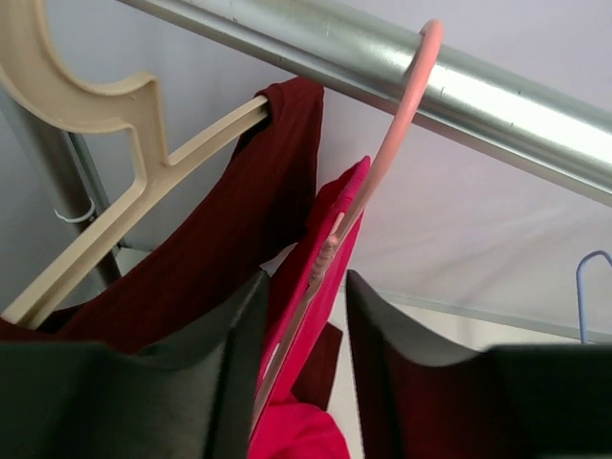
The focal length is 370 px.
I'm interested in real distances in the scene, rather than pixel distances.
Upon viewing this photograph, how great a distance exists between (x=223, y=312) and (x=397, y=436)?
0.175ft

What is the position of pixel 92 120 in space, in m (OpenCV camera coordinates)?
(-0.072, -0.038, 0.124)

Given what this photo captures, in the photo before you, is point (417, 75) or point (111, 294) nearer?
point (417, 75)

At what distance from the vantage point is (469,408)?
41 mm

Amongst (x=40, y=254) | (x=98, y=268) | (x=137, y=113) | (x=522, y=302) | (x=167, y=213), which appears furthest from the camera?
(x=522, y=302)

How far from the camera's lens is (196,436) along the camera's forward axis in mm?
63

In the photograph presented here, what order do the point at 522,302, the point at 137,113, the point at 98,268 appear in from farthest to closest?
1. the point at 522,302
2. the point at 98,268
3. the point at 137,113

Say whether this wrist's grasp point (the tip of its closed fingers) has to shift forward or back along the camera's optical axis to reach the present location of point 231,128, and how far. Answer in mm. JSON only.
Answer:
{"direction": "forward", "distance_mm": 64}

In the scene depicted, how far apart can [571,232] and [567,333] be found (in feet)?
1.069

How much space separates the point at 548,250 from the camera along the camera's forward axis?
527mm

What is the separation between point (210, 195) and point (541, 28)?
29.1 cm

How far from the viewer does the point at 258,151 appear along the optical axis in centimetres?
24.8

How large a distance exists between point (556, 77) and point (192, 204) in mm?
441

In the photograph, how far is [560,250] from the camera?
524 millimetres

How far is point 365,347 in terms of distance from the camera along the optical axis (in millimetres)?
92

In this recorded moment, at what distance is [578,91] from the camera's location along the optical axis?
33.4 centimetres

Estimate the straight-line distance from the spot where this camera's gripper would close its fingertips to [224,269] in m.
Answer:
0.142

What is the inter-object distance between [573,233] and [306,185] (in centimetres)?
36.5

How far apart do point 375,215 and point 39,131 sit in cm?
39.7

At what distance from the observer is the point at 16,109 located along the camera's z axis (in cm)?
16.2

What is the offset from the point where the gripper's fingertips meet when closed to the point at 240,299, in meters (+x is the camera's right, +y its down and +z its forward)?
(-0.018, 0.002, -0.040)

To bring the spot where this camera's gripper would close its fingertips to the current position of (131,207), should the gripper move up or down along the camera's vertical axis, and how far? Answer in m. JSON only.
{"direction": "up", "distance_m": 0.029}

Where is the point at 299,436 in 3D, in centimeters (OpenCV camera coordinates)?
(-1.3, 27.4, 49.8)

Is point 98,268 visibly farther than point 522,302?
No

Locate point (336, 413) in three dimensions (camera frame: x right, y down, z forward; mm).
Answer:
(40, 269, 552)

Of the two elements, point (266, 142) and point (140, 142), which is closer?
point (140, 142)

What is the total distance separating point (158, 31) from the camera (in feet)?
1.072
